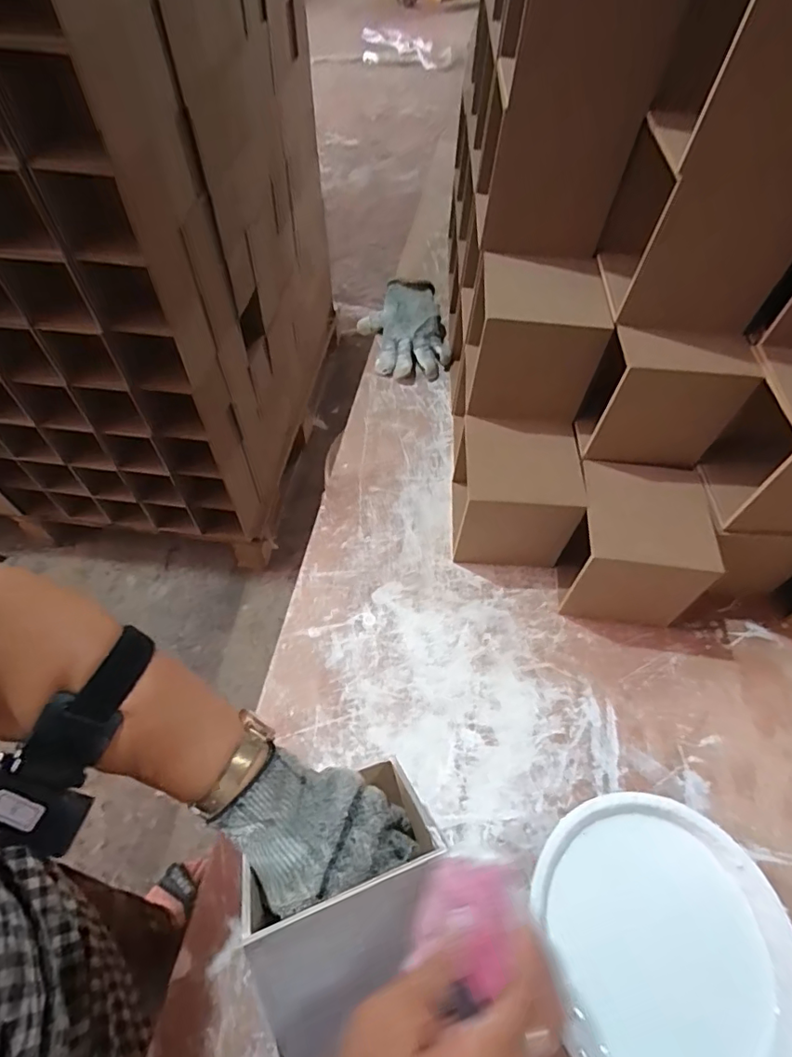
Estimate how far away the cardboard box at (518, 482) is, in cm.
53.1
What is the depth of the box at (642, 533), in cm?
51.2
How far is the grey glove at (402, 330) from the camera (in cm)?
74.7
